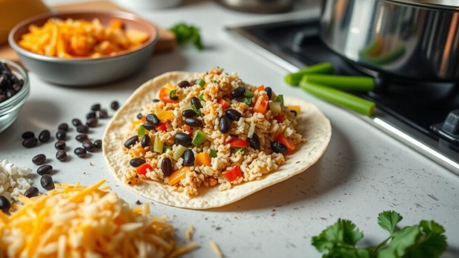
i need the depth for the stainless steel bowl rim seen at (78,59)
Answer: 0.762 meters
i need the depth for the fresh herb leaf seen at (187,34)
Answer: 0.908 meters
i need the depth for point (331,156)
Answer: 0.689 meters
